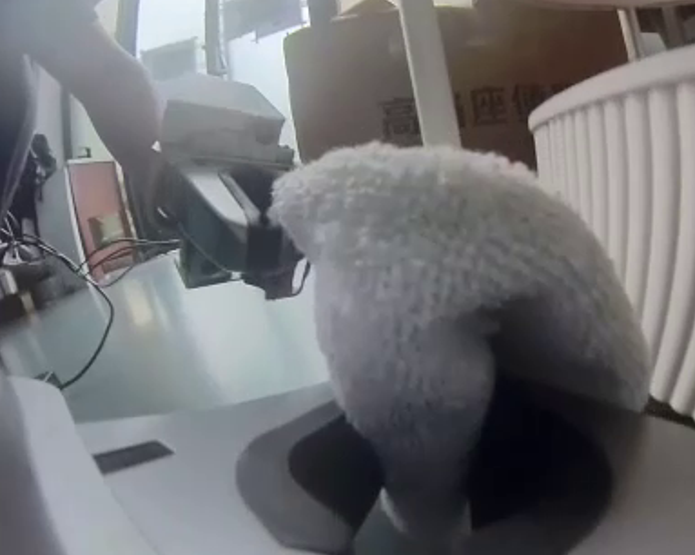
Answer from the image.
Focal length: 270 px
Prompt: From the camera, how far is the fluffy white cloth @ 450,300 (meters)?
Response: Roughly 0.06 meters.

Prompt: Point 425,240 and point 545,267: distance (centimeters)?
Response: Roughly 3 centimeters.

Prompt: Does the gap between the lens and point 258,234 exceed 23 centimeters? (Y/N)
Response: N.

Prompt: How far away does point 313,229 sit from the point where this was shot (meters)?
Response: Roughly 0.07 meters.

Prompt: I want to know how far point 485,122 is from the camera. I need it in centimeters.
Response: Roughly 41 centimeters.

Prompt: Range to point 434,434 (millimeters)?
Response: Roughly 70 millimeters.

